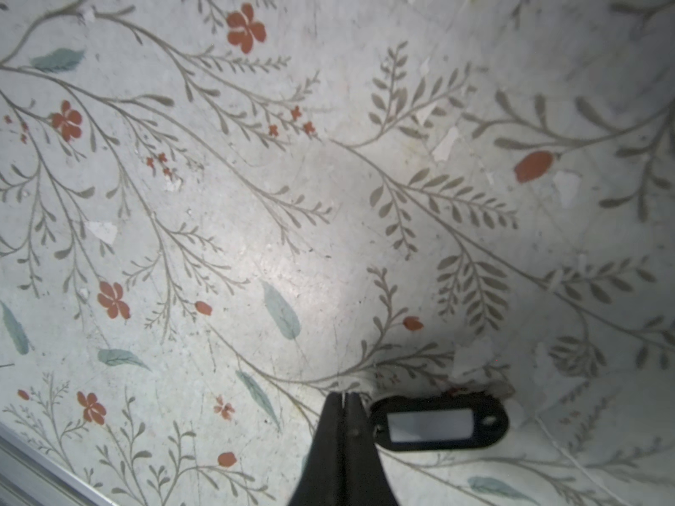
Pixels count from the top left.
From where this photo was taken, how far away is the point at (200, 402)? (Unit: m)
0.13 m
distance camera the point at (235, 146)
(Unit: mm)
105 mm
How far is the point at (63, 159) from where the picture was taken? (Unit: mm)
126 mm
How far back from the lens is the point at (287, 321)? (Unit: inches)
5 in
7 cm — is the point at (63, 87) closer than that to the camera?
no
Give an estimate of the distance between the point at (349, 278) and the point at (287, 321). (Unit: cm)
3 cm
